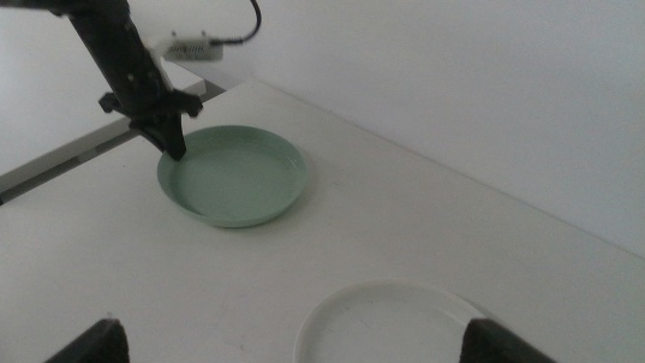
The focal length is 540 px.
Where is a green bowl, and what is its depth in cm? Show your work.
Pixel: (237, 179)
Endpoints: (157, 176), (306, 176)
Span in the image = 306 - 157 = 149 px
Physical span ≈ 18.5 cm
Depth = focal length * physical span / span in the image = 540 * 18.5 / 149 = 67.0 cm
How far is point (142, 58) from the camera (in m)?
0.56
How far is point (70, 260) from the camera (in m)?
0.60
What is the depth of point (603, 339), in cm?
48.8
